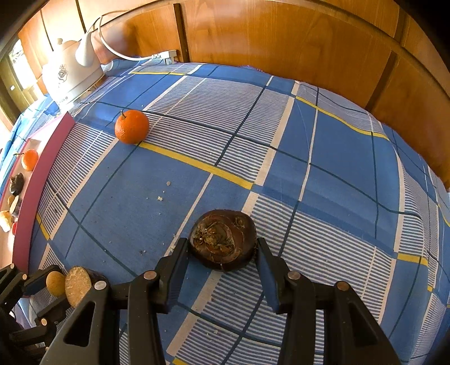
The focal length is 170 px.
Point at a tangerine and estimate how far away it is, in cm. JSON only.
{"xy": [132, 127], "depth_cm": 14.8}
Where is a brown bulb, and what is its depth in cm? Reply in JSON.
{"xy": [222, 237], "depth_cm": 10.5}
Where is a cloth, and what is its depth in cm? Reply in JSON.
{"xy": [341, 199], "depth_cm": 13.4}
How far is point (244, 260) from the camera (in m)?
0.103
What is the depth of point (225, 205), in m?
0.137
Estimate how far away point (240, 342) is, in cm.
8.9
